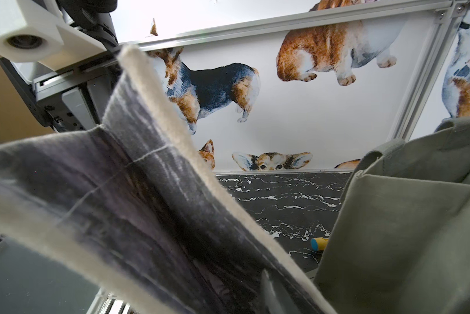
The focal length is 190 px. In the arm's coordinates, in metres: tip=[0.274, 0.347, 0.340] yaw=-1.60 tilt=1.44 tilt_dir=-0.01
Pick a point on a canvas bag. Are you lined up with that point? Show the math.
Canvas bag: at (407, 218)
Where the gripper would land, going straight down: (225, 278)
Offset right in the picture ≈ 0.189 m
Offset up in the picture ≈ 0.097 m
Picture right, in the arm's axes = (cos(yaw), sin(yaw)) = (cos(-1.60), sin(-1.60)) = (-0.029, -1.000)
Picture up, in the arm's axes = (-sin(yaw), cos(yaw)) = (1.000, -0.029)
Move = offset right × picture right + offset up × picture up = 0.189 × (-0.029, -1.000) + 0.097 × (1.000, -0.029) = (0.092, -0.192) m
Goal = tip + move = (0.274, 0.347) + (0.092, -0.192) = (0.366, 0.155) m
Distance to move = √(0.092² + (-0.192)²) = 0.213 m
Lined up (within 0.02 m)? 0.213 ≥ 0.02, so no
